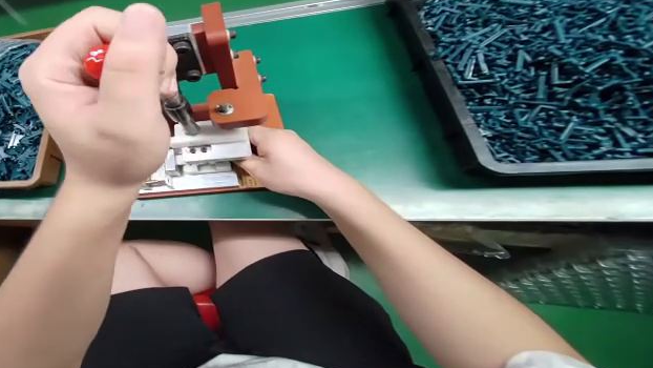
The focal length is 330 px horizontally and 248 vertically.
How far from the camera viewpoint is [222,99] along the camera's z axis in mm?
280

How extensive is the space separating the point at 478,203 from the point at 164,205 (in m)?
0.330

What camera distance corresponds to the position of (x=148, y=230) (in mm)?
1413

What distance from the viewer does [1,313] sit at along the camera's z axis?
0.172 m

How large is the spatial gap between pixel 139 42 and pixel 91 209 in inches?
4.49

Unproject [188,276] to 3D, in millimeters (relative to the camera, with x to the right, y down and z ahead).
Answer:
(-236, 230, 603)

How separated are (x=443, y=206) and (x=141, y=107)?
38.2cm

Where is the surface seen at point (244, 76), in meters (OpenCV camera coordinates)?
(-0.066, -0.130, 0.293)

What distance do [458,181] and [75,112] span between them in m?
0.415

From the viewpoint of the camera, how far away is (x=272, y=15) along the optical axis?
0.499 metres

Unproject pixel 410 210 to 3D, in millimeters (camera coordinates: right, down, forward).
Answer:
(78, 34, 436)

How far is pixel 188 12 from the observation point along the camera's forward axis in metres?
0.852

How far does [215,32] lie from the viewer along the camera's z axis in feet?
0.689

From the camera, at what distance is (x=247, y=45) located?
0.491 m

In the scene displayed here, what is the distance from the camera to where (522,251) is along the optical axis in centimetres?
83.1

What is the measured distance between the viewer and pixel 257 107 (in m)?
0.289
